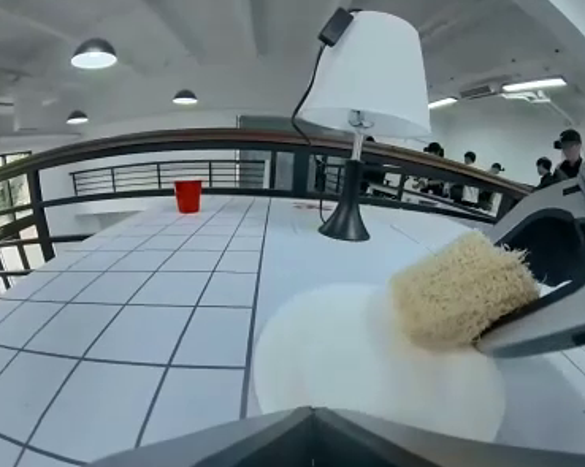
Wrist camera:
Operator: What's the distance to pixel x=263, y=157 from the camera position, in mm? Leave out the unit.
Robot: 6741
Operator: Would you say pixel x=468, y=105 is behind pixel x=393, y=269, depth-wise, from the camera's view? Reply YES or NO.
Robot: YES
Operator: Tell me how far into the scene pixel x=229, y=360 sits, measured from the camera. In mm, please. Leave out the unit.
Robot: 140
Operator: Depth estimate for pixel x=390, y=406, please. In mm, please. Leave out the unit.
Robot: 101
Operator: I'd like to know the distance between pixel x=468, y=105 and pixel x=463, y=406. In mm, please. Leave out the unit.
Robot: 7729
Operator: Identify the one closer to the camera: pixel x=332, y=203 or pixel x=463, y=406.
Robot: pixel x=463, y=406
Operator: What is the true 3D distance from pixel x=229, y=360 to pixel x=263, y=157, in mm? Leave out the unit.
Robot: 6995
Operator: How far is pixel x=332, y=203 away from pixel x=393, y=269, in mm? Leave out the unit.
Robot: 566
